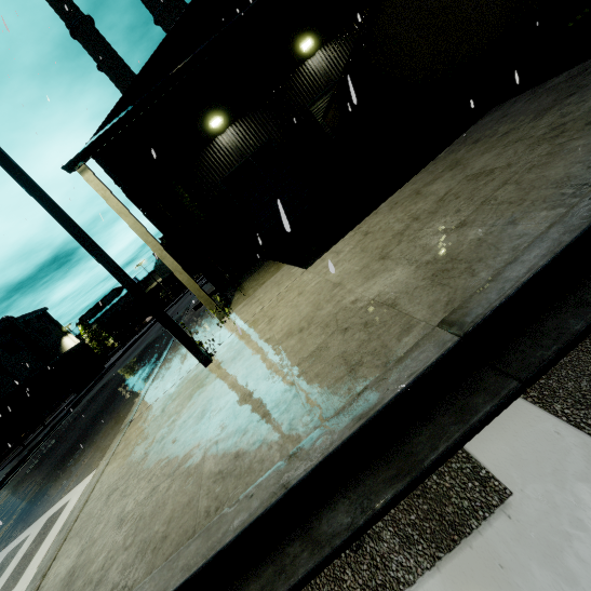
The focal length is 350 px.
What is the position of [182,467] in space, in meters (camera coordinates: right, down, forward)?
(-1.27, 1.93, 3.83)

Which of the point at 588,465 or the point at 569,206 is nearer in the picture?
the point at 588,465

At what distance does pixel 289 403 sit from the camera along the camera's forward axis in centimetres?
333

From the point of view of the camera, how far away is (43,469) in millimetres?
12267

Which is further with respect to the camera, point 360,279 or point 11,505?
point 11,505

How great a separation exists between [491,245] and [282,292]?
15.7ft

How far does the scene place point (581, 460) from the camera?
1588 millimetres

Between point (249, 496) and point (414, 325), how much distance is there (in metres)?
1.88

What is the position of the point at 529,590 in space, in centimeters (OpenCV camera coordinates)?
(94, 118, 135)

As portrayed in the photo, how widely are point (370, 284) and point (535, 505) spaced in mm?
3000

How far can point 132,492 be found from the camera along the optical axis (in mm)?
4237

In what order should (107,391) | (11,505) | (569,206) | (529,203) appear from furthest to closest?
(107,391) → (11,505) → (529,203) → (569,206)

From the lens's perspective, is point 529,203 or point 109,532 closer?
point 529,203

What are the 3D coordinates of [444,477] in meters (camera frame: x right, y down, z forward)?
(0.86, 1.05, 1.97)

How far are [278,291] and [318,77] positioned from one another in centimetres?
1185

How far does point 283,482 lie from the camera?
7.93ft

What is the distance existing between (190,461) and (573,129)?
567 cm

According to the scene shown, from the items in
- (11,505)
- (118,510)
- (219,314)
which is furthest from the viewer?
(11,505)

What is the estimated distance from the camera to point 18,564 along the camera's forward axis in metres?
5.86

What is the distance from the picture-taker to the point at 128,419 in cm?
767

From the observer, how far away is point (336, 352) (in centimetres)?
350

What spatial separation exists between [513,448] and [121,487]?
4824 millimetres

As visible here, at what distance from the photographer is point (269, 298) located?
7767 millimetres
